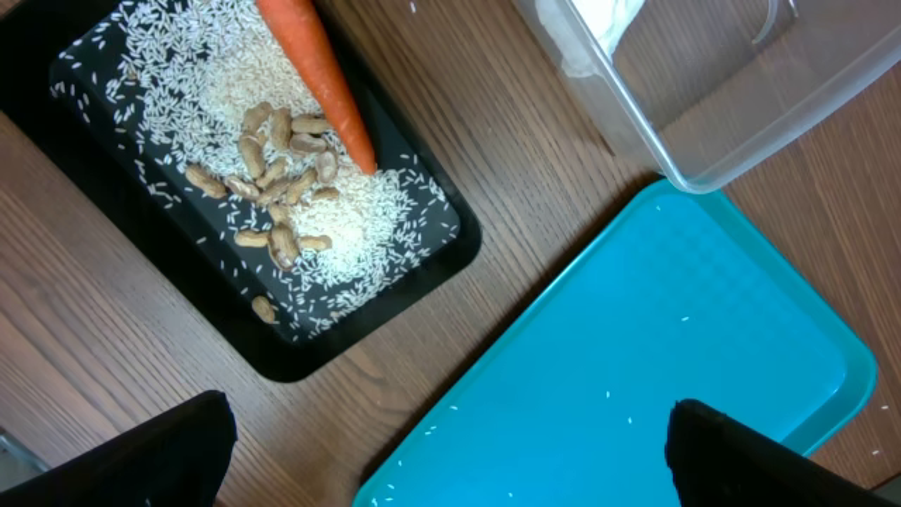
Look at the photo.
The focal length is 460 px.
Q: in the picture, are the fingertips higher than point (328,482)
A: Yes
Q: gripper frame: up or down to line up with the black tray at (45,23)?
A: Up
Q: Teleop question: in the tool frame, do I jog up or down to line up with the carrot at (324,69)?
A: Up
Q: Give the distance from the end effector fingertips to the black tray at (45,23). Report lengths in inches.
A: 13.7 in
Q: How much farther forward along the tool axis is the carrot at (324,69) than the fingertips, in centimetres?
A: 23.4 cm
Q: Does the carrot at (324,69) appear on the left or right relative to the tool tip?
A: Left
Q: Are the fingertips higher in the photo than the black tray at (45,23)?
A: No
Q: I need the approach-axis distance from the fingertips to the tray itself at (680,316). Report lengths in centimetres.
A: 24.9 cm
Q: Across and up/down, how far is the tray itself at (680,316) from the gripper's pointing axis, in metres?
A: Right: 0.192 m and down: 0.142 m
